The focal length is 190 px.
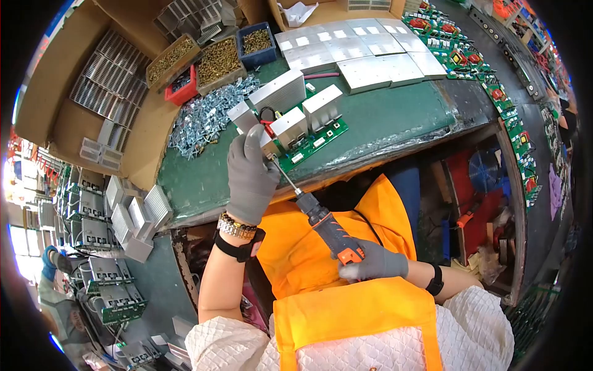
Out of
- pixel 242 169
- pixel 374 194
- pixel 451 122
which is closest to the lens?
pixel 242 169

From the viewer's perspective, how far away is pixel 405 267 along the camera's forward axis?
0.834 feet

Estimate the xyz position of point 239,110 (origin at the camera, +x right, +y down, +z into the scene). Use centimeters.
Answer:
(-10.1, -12.0, 30.9)

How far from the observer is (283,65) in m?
0.418

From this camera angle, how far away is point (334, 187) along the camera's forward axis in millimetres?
921

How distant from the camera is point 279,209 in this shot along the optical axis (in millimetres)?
501

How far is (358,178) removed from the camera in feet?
2.994

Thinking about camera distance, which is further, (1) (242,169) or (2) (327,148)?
(2) (327,148)

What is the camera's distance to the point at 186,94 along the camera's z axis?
15.80 inches

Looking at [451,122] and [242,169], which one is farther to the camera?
[451,122]

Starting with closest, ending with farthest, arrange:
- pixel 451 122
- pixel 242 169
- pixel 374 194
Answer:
pixel 242 169, pixel 451 122, pixel 374 194

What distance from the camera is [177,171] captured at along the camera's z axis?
40.3 cm

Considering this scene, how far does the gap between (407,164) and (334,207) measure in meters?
0.607

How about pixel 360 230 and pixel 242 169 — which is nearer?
pixel 242 169

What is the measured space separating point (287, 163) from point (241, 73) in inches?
10.05

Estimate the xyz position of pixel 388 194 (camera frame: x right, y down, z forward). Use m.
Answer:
(0.244, 0.043, 0.461)

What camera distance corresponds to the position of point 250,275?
743 mm

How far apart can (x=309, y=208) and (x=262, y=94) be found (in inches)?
8.42

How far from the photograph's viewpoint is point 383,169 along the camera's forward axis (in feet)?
3.407

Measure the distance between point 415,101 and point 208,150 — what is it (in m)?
0.503

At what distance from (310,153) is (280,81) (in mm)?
149

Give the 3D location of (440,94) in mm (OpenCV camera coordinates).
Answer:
(377, -220, 353)

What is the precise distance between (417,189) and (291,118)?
0.421 meters
